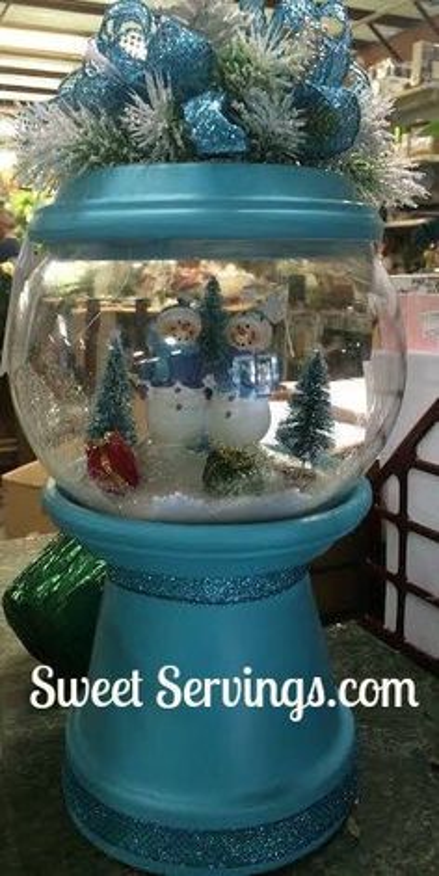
check: width of the glass globe bowl < 20 in?
Answer:
yes
Depth to the snowman figurine at (246, 384), please. Answer in a sentence.
Answer:
It's 28.4 in away.
If I'm looking through this camera, how far away is the blue glitter ribbon at (209, 839)? Tell me briefly.
Answer:
Roughly 28.8 in from the viewpoint.
